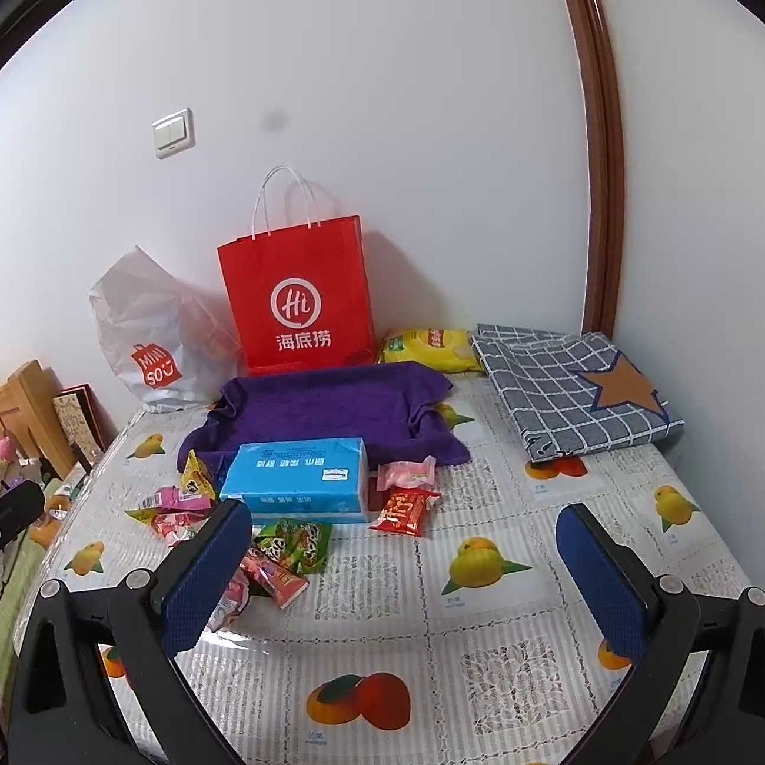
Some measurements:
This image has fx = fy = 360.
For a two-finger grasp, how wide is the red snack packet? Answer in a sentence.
The red snack packet is approximately 4.5 centimetres in width.
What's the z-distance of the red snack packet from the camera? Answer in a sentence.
The distance from the camera to the red snack packet is 35.9 centimetres.
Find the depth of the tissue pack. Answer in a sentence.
Along the camera's viewing axis, the tissue pack is 35.6 centimetres out.
